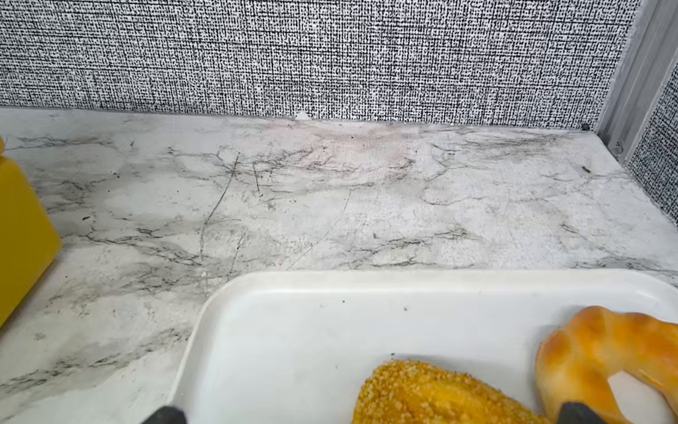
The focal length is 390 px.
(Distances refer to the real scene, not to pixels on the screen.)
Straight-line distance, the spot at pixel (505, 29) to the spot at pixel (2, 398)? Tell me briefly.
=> Somewhere around 501 millimeters.
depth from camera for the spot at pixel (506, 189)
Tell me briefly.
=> Roughly 348 millimeters.
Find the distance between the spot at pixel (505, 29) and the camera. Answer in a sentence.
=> It's 416 millimeters away.
